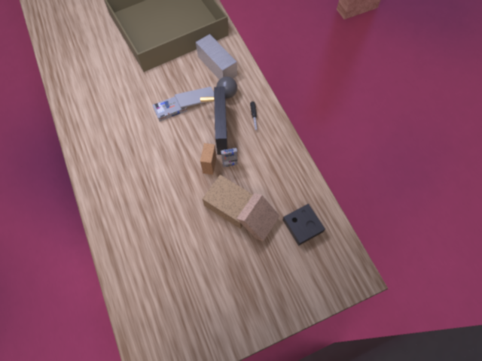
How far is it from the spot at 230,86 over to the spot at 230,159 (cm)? 20.2
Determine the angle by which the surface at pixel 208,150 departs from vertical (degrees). 90
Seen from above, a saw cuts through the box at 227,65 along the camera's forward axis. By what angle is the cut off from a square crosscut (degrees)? 52
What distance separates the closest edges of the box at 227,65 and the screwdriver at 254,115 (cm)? 9.5
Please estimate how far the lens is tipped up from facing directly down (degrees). 24
